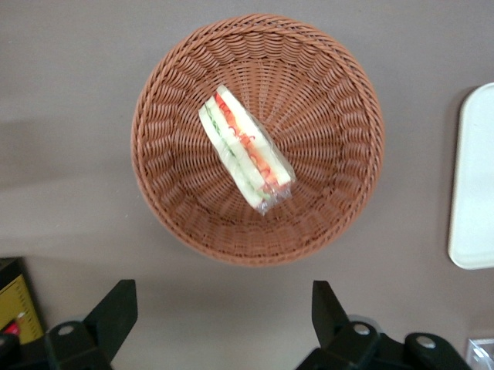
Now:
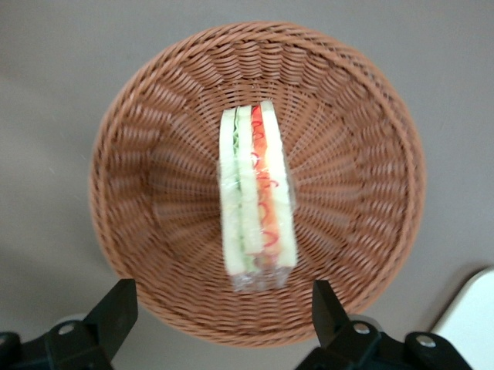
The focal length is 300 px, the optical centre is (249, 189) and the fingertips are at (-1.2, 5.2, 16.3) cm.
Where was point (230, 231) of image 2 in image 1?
[240, 182]
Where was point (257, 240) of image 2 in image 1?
[258, 178]
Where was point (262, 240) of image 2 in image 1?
[261, 176]
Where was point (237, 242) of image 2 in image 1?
[248, 187]
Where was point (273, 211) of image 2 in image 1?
[259, 154]
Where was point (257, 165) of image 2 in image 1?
[236, 133]
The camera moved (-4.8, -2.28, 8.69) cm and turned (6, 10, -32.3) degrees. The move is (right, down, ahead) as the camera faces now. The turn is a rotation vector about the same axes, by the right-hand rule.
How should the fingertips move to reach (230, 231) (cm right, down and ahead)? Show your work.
In image 1: (240, 182)
Lens distortion: small
Corrected for the turn = (240, 182) rotated by (-6, -10, 32.3) degrees = (186, 194)
Disparity in x = 186 - 230 = -44 px
Pixels from centre = 186 - 249 = -63 px
Depth = (focal length * move right - pixels from centre * move ahead) / disparity = (300 * (-4.8) - (-63) * 8.69) / (-44) = (-1440 - (-547.47)) / (-44) = -892.53 / (-44) = 20.3 cm
Right of the camera = (x - centre x) * depth / focal length = (230 - 249) * 20.3 / 300 = -1.3 cm
Down from the camera = (y - centre y) * depth / focal length = (231 - 189) * 20.3 / 300 = 2.8 cm
Offset = (right, down, depth) - fingertips = (-1.3, 2.8, 20.3) - (-1.2, 5.2, 16.3) = (-0.1, -2.4, 4.0) cm
Would closing now pinch that exact spot? no
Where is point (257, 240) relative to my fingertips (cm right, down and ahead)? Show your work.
In image 1: (258, 178)
Lens distortion: small
Corrected for the turn = (258, 178) rotated by (-6, -10, 32.3) degrees = (204, 200)
Disparity in x = 204 - 257 = -53 px
Pixels from centre = 204 - 249 = -45 px
Depth = (focal length * move right - pixels from centre * move ahead) / disparity = (300 * (-4.8) - (-45) * 8.69) / (-53) = (-1440 - (-391.05)) / (-53) = -1048.95 / (-53) = 19.8 cm
Right of the camera = (x - centre x) * depth / focal length = (257 - 249) * 19.8 / 300 = 0.5 cm
Down from the camera = (y - centre y) * depth / focal length = (240 - 189) * 19.8 / 300 = 3.4 cm
Offset = (right, down, depth) - fingertips = (0.5, 3.4, 19.8) - (-1.2, 5.2, 16.3) = (1.7, -1.8, 3.5) cm
Would closing now pinch that exact spot? no
